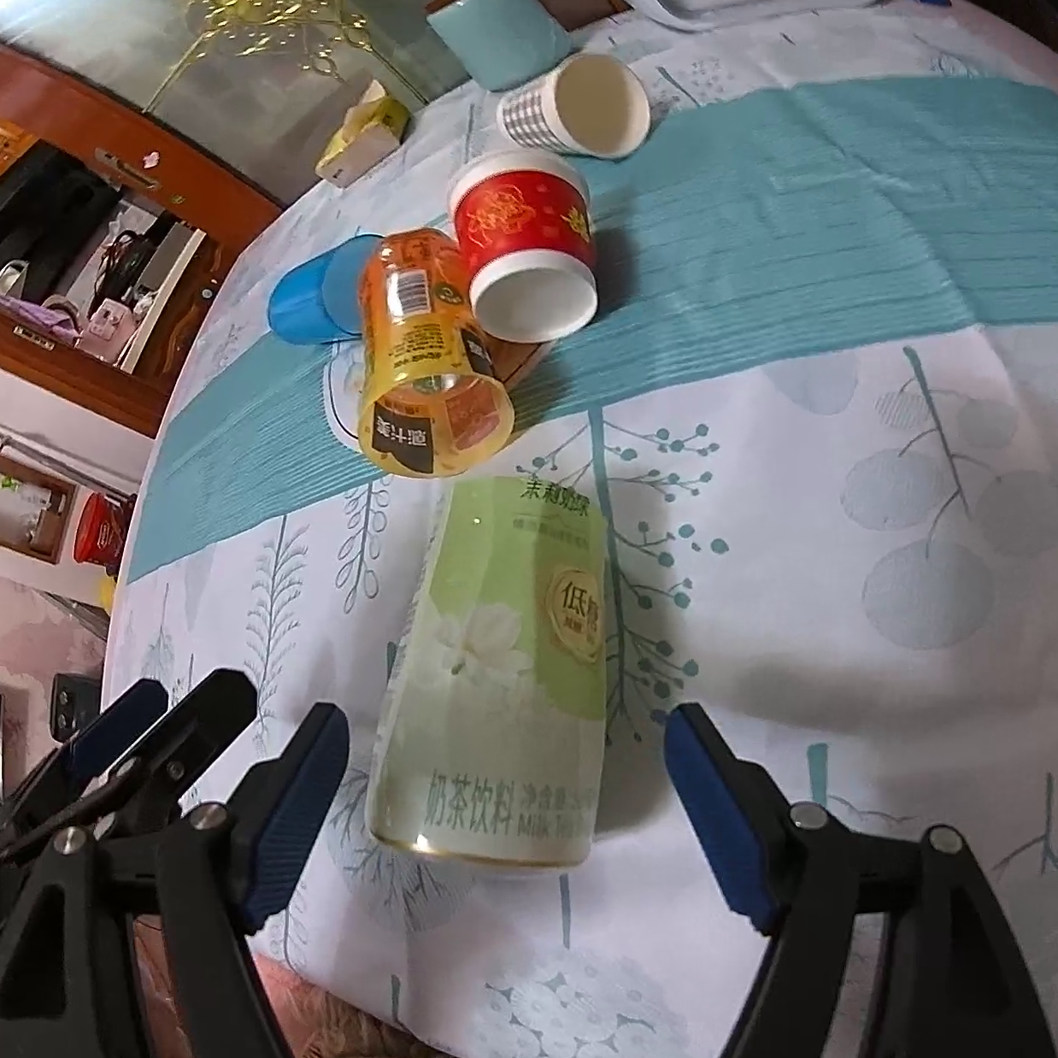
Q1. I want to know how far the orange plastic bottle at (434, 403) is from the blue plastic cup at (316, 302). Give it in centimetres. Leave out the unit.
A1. 12.3

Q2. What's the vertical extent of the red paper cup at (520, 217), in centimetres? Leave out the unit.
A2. 6.5

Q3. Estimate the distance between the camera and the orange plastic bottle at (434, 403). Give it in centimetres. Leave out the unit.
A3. 23.4

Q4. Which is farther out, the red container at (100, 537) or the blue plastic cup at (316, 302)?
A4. red container

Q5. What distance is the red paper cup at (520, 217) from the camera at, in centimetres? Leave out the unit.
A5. 17.9

